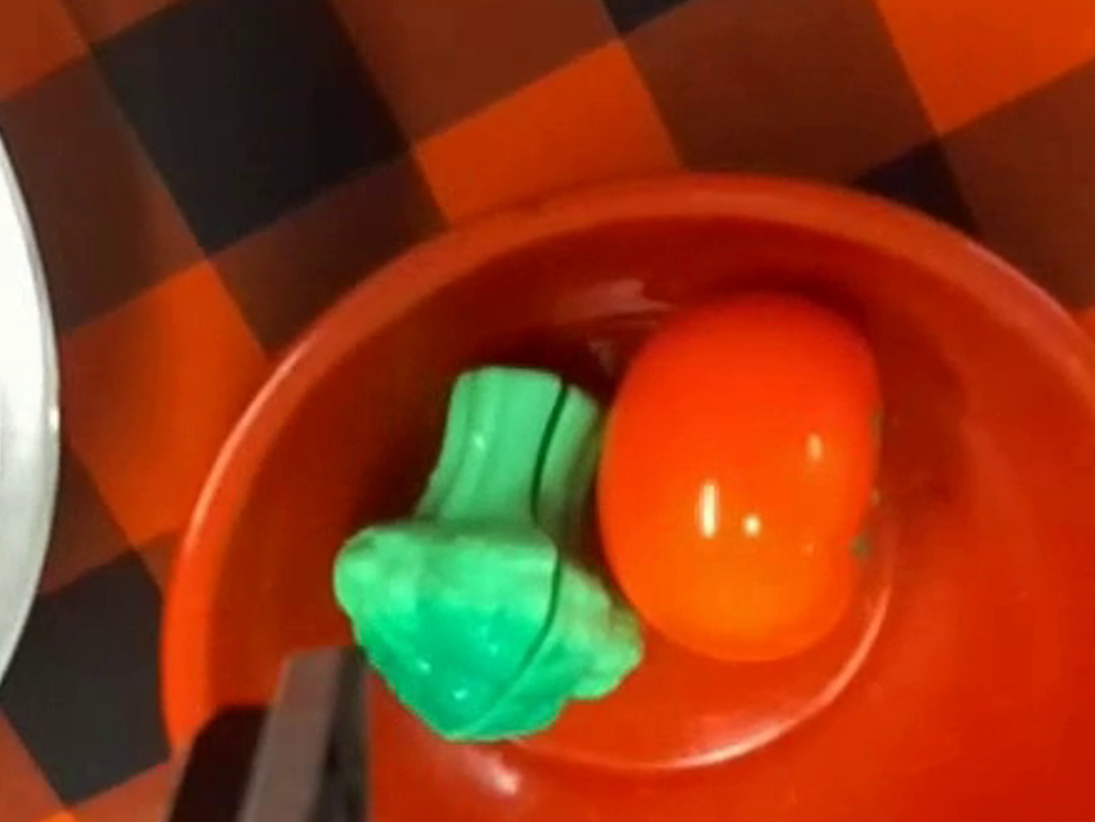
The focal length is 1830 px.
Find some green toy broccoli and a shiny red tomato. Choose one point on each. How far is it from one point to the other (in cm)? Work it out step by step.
Green toy broccoli: pixel (498, 633), depth ≈ 28.7 cm
Shiny red tomato: pixel (742, 422), depth ≈ 28.1 cm
Gap across the image ≈ 5.0 cm
Depth gap = 28.7 - 28.1 = 0.6 cm
Distance = sqrt(gap across the image^2 + depth gap^2) = sqrt(5.0^2 + 0.6^2) = 5.0 cm
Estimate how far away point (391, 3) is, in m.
0.303
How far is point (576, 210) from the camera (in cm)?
26.2
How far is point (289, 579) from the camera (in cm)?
30.5
